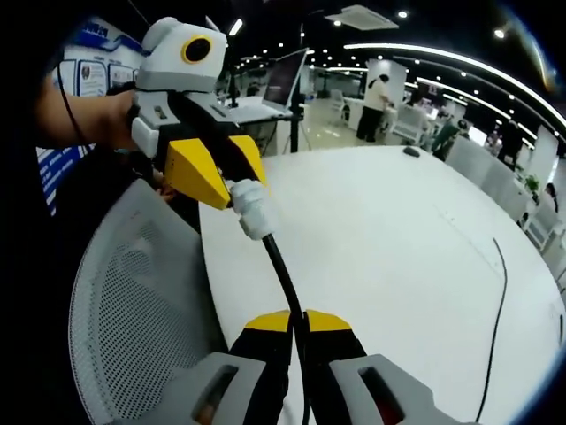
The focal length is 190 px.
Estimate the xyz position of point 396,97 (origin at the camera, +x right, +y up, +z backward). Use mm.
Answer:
(3231, 3743, -4152)

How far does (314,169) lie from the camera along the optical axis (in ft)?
1.83

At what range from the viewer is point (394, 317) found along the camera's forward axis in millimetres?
220

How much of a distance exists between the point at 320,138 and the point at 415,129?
175.9cm

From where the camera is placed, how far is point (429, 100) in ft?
7.50

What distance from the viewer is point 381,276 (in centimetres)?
27.7

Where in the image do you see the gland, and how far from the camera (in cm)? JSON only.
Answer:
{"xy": [252, 210], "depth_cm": 9.5}

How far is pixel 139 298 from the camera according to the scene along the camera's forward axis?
5.82 inches

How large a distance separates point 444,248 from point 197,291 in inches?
19.83

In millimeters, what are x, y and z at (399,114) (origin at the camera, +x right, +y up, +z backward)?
(1703, 1659, -2245)

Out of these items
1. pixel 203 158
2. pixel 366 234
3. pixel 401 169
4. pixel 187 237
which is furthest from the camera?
pixel 401 169

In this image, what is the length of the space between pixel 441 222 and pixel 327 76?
6016mm

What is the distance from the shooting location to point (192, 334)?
0.604 feet

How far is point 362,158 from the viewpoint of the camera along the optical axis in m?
0.65

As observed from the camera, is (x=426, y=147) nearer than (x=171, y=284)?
No

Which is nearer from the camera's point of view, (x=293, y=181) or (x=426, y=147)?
(x=293, y=181)

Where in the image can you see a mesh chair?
[142,310]

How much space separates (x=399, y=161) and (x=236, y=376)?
2.794ft

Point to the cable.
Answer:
(285, 277)

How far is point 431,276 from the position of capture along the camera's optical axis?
0.27 m
